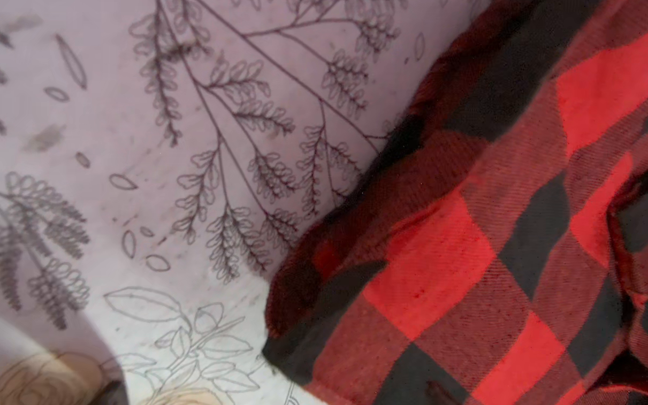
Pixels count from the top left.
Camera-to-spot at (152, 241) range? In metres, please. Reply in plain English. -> The camera is 0.081 metres from the spot at (152, 241).
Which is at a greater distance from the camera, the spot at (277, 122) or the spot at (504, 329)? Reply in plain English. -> That would be the spot at (504, 329).
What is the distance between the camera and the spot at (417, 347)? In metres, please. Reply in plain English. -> Its depth is about 0.113 metres.
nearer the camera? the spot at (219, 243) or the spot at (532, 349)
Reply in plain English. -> That would be the spot at (219, 243).
